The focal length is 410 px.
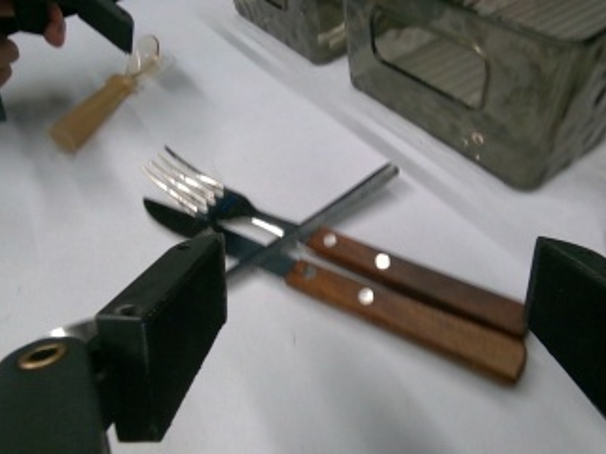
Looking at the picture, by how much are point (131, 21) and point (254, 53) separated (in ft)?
0.33

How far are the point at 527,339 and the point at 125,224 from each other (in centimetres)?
20.3

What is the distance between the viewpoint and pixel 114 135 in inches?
11.58

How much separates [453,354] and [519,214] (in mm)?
83

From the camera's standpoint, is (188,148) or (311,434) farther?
(188,148)

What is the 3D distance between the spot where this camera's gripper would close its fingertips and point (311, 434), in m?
0.07

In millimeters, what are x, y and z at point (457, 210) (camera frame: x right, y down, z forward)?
(75, -8, 195)

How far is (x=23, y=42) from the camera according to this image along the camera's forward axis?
0.43 meters

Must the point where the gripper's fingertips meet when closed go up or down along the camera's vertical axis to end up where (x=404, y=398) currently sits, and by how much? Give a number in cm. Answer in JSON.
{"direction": "down", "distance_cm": 5.4}

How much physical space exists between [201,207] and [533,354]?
0.17 m

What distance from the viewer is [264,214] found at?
0.21 meters

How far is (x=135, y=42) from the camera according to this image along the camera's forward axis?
39.0 cm

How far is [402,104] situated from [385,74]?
0.02m

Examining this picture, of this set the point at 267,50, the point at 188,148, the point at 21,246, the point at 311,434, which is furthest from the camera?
the point at 267,50

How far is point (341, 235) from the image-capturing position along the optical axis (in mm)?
185

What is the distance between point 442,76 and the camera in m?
0.27

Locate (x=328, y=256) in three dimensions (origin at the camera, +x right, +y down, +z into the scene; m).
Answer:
(0.012, 0.013, 0.183)

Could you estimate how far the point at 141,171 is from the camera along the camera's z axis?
0.26 metres

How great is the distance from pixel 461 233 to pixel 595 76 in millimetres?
83

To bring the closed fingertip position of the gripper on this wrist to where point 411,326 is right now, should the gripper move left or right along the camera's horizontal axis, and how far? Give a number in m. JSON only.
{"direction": "right", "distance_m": 0.023}

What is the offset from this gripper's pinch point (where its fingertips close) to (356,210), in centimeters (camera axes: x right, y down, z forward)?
(1.0, -1.5, 9.5)

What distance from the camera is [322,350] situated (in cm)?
16.1

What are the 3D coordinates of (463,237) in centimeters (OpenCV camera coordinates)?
(7.3, 0.5, 18.4)

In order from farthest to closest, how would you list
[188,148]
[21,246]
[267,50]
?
[267,50] > [188,148] > [21,246]

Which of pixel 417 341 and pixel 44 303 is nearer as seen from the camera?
pixel 417 341

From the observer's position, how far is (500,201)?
19.3 centimetres

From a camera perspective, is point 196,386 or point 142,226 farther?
point 142,226
